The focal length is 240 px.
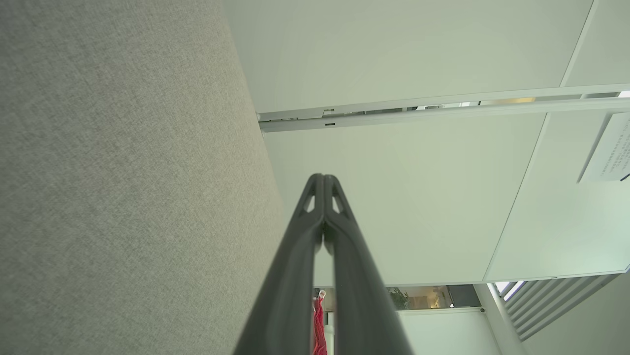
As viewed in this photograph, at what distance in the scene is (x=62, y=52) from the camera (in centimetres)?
12.7

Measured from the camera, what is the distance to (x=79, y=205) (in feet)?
0.445

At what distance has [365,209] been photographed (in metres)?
1.048

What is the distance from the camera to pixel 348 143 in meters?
0.880

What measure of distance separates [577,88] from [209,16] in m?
0.977

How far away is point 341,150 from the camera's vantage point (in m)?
0.899

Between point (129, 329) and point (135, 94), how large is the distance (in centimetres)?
17.2

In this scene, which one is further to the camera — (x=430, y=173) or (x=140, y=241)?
(x=430, y=173)

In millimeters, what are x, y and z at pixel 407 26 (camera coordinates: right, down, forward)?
(247, -382, 634)

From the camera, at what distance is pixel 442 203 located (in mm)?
976

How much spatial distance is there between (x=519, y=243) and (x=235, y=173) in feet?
4.224

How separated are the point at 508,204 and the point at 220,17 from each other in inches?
45.20

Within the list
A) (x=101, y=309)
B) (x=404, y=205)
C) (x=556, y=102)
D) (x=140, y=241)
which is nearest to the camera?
(x=101, y=309)

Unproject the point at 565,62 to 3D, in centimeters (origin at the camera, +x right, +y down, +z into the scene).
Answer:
(70.0, -29.6, 63.1)

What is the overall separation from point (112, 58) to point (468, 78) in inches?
32.11

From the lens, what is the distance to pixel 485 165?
0.850 metres

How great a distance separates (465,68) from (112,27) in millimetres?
795

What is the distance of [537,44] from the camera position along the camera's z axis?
61.4cm

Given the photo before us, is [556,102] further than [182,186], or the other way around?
[556,102]

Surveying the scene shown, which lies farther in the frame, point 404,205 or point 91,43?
point 404,205

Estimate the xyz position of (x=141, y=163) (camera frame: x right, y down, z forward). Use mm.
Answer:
(-133, -4, 178)

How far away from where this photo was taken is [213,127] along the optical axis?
28.0 centimetres

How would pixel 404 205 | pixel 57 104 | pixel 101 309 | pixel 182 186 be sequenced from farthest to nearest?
pixel 404 205, pixel 182 186, pixel 101 309, pixel 57 104
